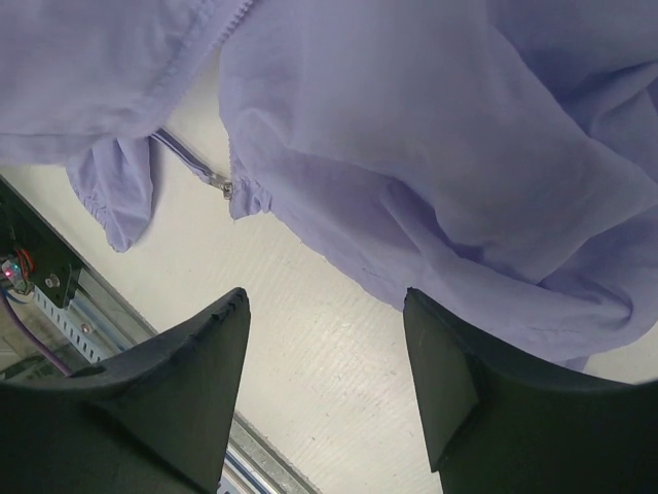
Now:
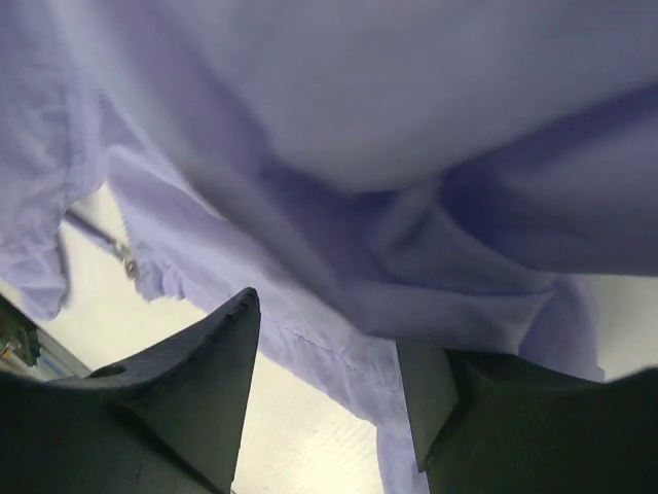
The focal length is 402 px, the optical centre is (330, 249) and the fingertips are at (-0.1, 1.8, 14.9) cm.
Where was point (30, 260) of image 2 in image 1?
[131, 185]
